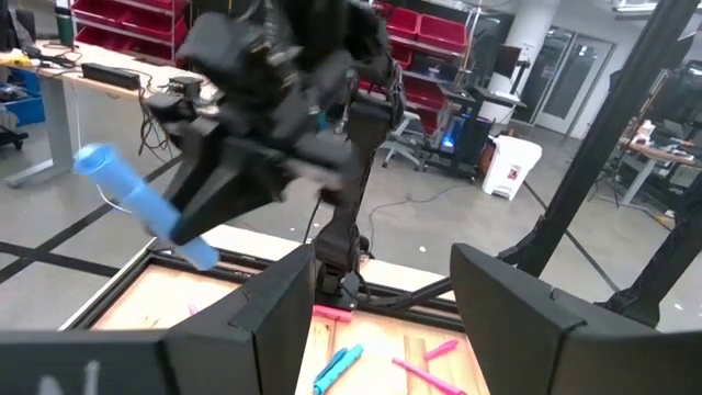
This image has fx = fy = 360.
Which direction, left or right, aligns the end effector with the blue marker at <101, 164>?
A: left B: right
A
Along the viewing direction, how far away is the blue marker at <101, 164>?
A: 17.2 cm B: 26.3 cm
A
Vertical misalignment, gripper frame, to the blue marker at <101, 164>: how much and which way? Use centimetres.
1.3 cm up
